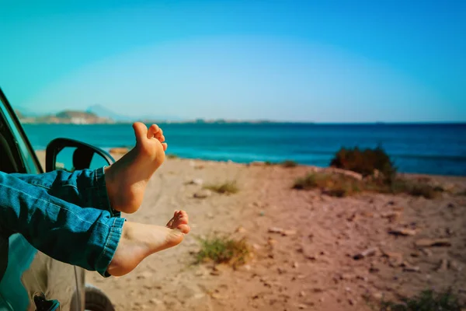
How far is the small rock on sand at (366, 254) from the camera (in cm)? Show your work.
Edge pixels: (353, 258), (377, 248)
Physical span ≈ 31.9 cm
Span in pixels = √((377 - 353)² + (258 - 248)²) = 26 px
Focal length ≈ 420 px
Depth = focal length × physical span / span in pixels = 420 × 31.9 / 26 = 515.3 cm
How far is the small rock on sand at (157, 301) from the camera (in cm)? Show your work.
Edge pixels: (150, 299), (162, 303)
Physical span ≈ 11.3 cm
Span in pixels = √((162 - 150)² + (303 - 299)²) = 13 px
Depth = focal length × physical span / span in pixels = 420 × 11.3 / 13 = 365.1 cm
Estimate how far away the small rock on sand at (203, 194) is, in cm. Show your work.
Edge pixels: (193, 195), (212, 193)
Physical span ≈ 38.1 cm
Span in pixels = √((212 - 193)² + (195 - 193)²) = 19 px
Depth = focal length × physical span / span in pixels = 420 × 38.1 / 19 = 842.2 cm
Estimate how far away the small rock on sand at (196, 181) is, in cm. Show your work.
Edge pixels: (189, 181), (203, 182)
Physical span ≈ 33.6 cm
Span in pixels = √((203 - 189)² + (182 - 181)²) = 14 px
Depth = focal length × physical span / span in pixels = 420 × 33.6 / 14 = 1008.0 cm
